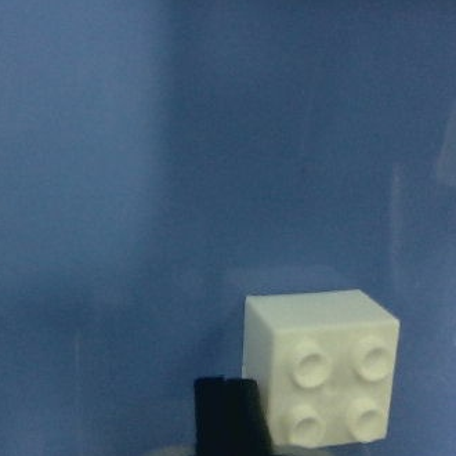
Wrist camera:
- How wide must the gripper open to fit around the loose brick at (x=324, y=371)?
- 37 millimeters
